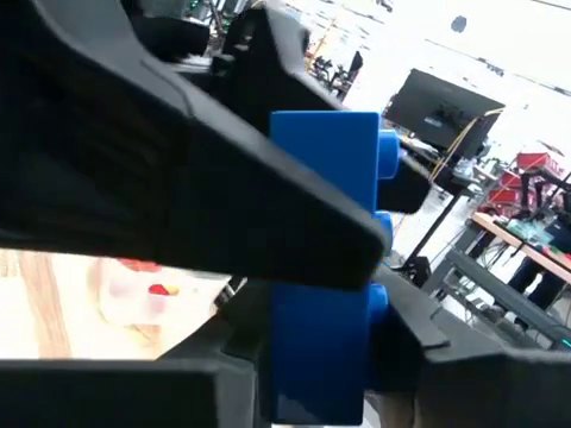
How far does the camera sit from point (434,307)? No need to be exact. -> Approx. 8cm
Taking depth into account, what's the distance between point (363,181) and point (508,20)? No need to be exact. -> Approx. 559cm
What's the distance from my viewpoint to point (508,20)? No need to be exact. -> Approx. 452cm
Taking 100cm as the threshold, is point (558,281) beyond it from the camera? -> Yes
